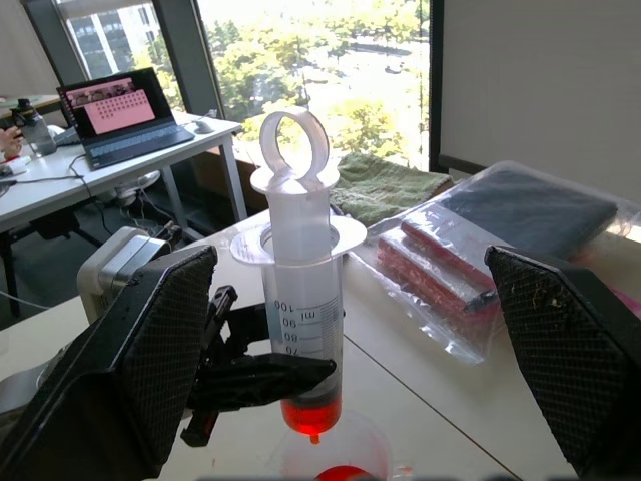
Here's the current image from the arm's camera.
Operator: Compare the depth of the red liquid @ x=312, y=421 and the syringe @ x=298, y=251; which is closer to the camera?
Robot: The syringe is nearer the lens.
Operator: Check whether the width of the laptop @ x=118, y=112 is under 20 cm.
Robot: No.
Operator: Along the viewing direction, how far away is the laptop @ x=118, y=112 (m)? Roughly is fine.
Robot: About 1.32 m.
